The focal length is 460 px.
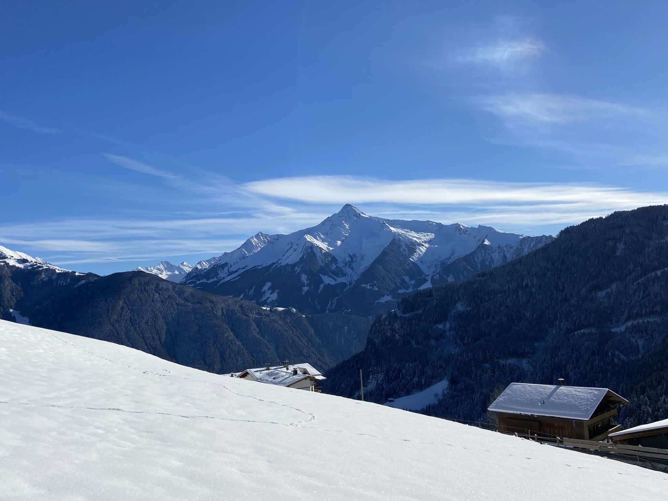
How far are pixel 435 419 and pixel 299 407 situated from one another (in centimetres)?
578

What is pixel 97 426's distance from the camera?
27.3 feet

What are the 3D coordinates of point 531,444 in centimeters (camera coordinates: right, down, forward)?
(681, 667, 1595)

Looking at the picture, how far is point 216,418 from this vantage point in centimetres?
1038

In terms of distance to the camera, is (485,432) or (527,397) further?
(527,397)

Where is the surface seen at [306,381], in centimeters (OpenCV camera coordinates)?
(-435, 2049, 7219)

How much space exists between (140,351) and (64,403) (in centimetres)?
1315

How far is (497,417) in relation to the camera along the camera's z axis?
47688 millimetres

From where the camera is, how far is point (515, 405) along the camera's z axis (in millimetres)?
45656

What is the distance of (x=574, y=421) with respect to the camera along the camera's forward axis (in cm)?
4266

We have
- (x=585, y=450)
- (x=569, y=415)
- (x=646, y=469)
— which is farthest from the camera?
(x=569, y=415)

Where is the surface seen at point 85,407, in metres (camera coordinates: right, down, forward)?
(-5.23, 3.31, 9.75)

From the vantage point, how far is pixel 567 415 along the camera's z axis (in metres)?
43.0

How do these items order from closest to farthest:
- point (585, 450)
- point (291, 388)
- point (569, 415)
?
point (291, 388), point (585, 450), point (569, 415)

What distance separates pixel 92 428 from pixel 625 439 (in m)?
33.0

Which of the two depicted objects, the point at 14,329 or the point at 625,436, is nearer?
the point at 14,329

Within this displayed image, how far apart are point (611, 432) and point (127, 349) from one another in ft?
154

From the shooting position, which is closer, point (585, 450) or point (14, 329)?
point (14, 329)

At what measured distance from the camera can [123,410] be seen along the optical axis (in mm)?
9938

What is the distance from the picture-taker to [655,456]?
23016 millimetres

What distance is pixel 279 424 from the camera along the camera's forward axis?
10812 millimetres

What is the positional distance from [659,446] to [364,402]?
21110 mm

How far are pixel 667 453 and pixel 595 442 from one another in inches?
128
